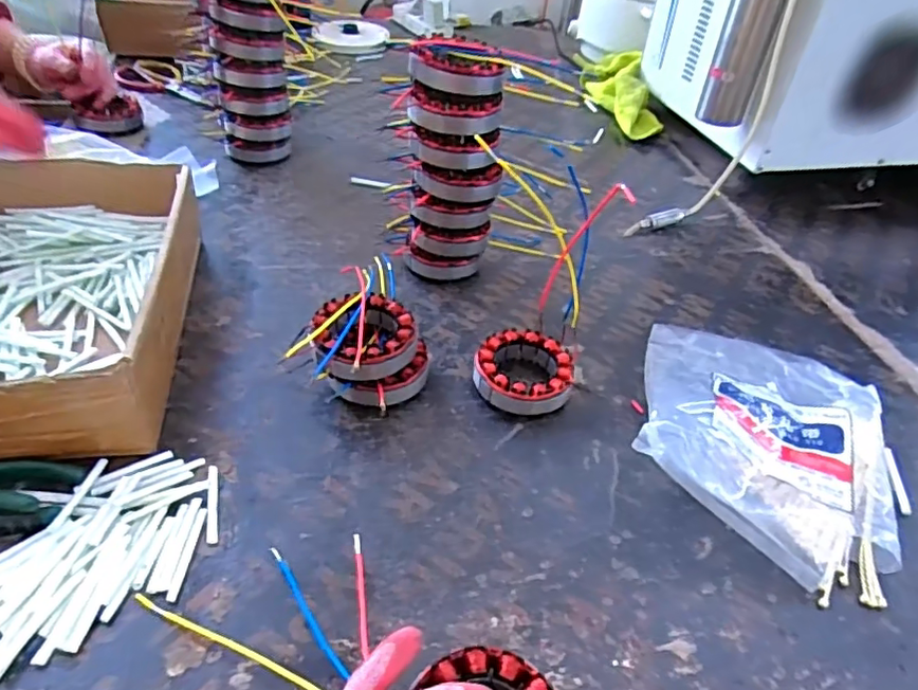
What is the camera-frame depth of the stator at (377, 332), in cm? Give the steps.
Edge pixels: (308, 332), (418, 332)
Real span across the line of sight ≈ 9.0 cm
Apparent span = 418 - 308 = 110 px
Focal length ≈ 600 px
Depth = focal length * real span / apparent span = 600 * 9.0 / 110 = 49.1 cm
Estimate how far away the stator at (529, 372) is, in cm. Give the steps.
Edge pixels: (472, 371), (574, 371)
Real span across the line of sight ≈ 9.1 cm
Apparent span = 574 - 472 = 102 px
Depth = focal length * real span / apparent span = 600 * 9.1 / 102 = 53.5 cm
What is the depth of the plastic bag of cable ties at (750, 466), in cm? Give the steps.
Edge pixels: (819, 362), (819, 607)
Real span across the line of sight ≈ 20.0 cm
Apparent span = 607 - 362 = 245 px
Depth = focal length * real span / apparent span = 600 * 20.0 / 245 = 49.0 cm
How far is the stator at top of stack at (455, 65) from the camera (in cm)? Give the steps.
Edge pixels: (408, 60), (505, 75)
Real span across the line of sight ≈ 8.9 cm
Apparent span = sqrt((505 - 408)^2 + (75 - 60)^2) = 98 px
Depth = focal length * real span / apparent span = 600 * 8.9 / 98 = 54.5 cm
